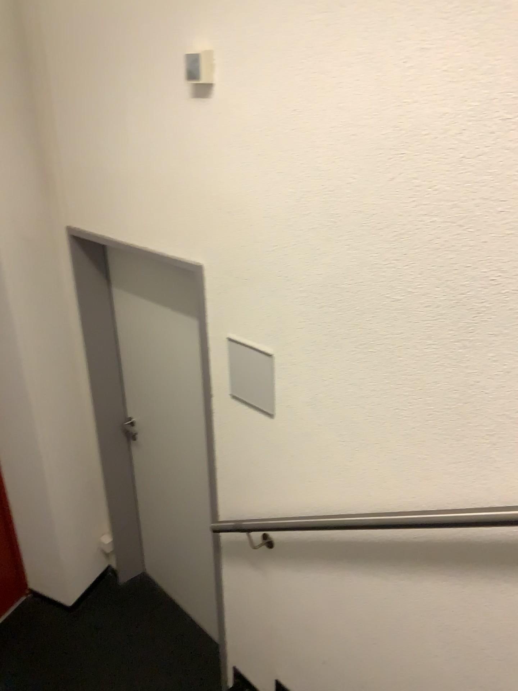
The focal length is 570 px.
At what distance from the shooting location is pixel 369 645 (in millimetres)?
1729

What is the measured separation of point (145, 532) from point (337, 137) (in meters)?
2.49

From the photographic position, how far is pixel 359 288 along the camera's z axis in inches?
55.0

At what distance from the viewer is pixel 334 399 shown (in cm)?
156

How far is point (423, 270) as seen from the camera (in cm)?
125

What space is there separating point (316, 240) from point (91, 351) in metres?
1.65

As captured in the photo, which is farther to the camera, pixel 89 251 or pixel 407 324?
pixel 89 251

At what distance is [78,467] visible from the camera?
299cm

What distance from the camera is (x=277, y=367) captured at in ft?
5.54

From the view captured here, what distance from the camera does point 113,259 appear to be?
2490 millimetres

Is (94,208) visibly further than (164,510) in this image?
No

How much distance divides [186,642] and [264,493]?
142 centimetres

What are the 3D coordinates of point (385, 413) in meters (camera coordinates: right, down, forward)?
(0.32, 0.19, 1.44)

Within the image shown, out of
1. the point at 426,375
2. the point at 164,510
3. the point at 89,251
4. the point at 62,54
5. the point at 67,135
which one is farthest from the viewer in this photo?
the point at 164,510

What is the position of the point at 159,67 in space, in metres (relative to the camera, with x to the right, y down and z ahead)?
(-0.29, -0.81, 1.71)

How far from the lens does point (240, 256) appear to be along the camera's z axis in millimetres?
1679

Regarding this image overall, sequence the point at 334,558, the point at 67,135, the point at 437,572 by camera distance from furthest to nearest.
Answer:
the point at 67,135
the point at 334,558
the point at 437,572

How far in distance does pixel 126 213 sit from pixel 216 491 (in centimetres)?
107

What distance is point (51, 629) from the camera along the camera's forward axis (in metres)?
2.98

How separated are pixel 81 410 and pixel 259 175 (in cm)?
181

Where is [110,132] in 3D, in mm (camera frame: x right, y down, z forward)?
(-512, -715, 1995)

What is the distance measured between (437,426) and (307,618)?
983 millimetres

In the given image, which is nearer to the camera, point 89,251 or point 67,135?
point 67,135
